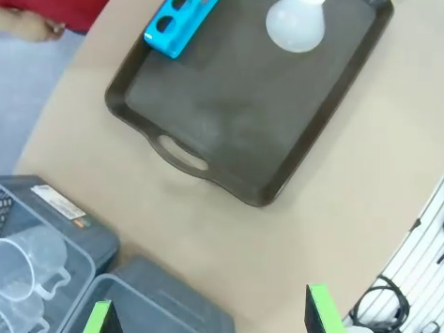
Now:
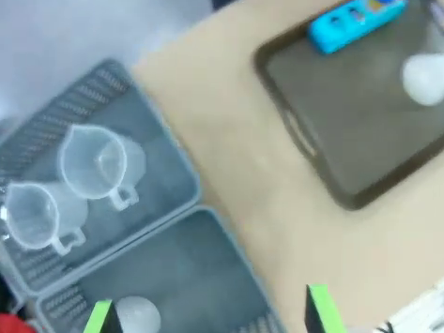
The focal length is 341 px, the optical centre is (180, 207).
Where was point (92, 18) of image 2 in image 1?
[15, 94]
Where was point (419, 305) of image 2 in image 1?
[413, 246]
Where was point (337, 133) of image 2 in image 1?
[222, 132]
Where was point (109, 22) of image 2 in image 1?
[31, 91]
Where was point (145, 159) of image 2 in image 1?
[62, 238]
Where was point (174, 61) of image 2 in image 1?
[47, 138]
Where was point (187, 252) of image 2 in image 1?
[136, 304]
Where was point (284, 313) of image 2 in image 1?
[254, 324]
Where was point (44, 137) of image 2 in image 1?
out of view
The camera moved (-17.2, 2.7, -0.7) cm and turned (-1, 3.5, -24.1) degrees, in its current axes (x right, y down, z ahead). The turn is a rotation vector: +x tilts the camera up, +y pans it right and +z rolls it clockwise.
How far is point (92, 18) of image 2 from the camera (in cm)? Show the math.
Same point in image 1: (15, 94)
Lens distortion: too large to triangulate
Depth by eye: about 143.8 cm
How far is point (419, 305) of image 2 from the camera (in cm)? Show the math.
Same point in image 1: (413, 246)
Lens distortion: too large to triangulate
Depth by eye: about 61.3 cm
